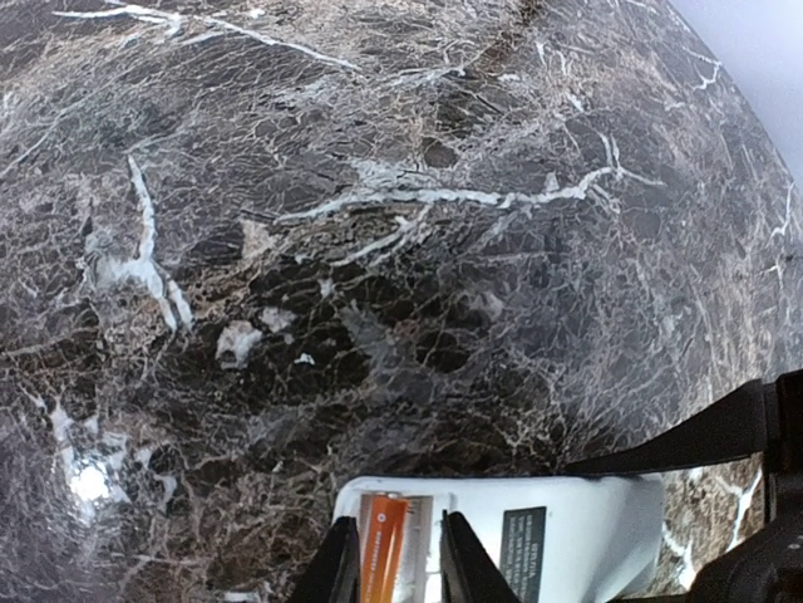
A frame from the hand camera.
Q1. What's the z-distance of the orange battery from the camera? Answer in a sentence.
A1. The orange battery appears at a camera distance of 4 in.

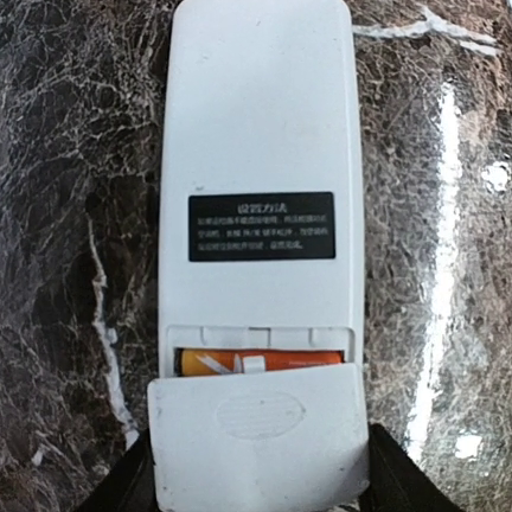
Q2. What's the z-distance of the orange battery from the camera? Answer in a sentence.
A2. The orange battery appears at a camera distance of 4 in.

